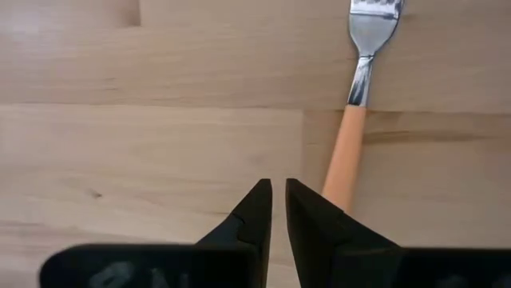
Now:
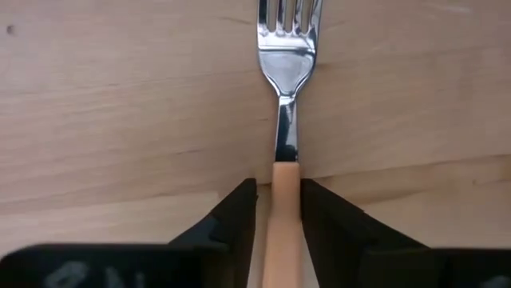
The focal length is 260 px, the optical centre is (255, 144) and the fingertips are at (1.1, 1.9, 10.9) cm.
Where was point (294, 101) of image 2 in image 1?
[371, 59]
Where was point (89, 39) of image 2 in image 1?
out of view
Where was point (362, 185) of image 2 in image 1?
[426, 124]
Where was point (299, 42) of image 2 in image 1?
[386, 8]
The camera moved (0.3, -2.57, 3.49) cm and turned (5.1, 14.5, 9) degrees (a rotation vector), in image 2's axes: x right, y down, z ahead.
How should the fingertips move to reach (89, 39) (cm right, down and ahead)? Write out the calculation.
Match in image 1: out of view, so can't triangulate
Depth by eye ≈ 9.6 cm
Right of the camera ≈ -6.3 cm
Down from the camera ≈ -3.9 cm
From the fingertips = (right, down, depth) - fingertips = (-6.3, -3.9, 9.6) - (1.1, 1.9, 10.9) = (-7.4, -5.8, -1.3) cm
If I closed now, would that point be between the fingertips? no
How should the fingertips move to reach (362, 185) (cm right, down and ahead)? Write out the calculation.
Match in image 1: (426, 124)
Lens distortion: small
Corrected for the turn = (426, 124) rotated by (-5.1, -14.5, -9) degrees = (340, 130)
Shift in y = 130 - 185 = -55 px
Pixels from centre = 130 - 144 = -14 px
Depth = (focal length * move down - pixels from centre * move ahead) / shift = (260 * (-2.57) - (-14) * 3.49) / (-55) = (-668.2 - (-48.86)) / (-55) = -619.34 / (-55) = 11.3 cm
Right of the camera = (x - centre x) * depth / focal length = (362 - 255) * 11.3 / 260 = 4.7 cm
Down from the camera = (y - centre y) * depth / focal length = (185 - 144) * 11.3 / 260 = 1.8 cm
From the fingertips = (right, down, depth) - fingertips = (4.7, 1.8, 11.3) - (1.1, 1.9, 10.9) = (3.6, -0.1, 0.4) cm
If I closed now, would that point be between the fingertips? maybe
